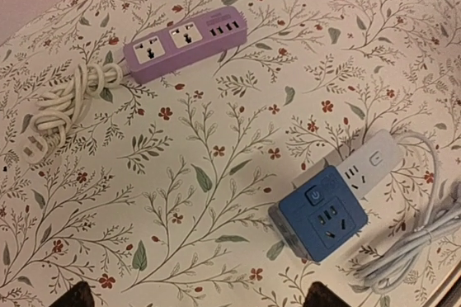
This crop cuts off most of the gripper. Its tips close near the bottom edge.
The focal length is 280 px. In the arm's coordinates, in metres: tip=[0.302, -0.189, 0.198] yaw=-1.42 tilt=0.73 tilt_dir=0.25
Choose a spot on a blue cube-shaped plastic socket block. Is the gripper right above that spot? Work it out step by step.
Blue cube-shaped plastic socket block: at (323, 222)
Spot straight below the gripper: (215, 260)
Gap right in the picture ≈ 0.088 m
Gap up in the picture ≈ 0.033 m
Picture right, in the arm's axes = (cos(yaw), sin(yaw)) = (cos(-1.42), sin(-1.42)) = (0.150, -0.989)
Picture up, in the arm's axes = (-sin(yaw), cos(yaw)) = (0.989, 0.150)
Move = gap right × picture right + gap up × picture up = 0.088 × (0.150, -0.989) + 0.033 × (0.989, 0.150) = (0.046, -0.082) m
Target = tip + move = (0.302, -0.189) + (0.046, -0.082) = (0.348, -0.271) m
Length of the move = √(0.046² + (-0.082)²) = 0.094 m
Lined up (within 0.02 m)? 0.094 ≥ 0.02, so no
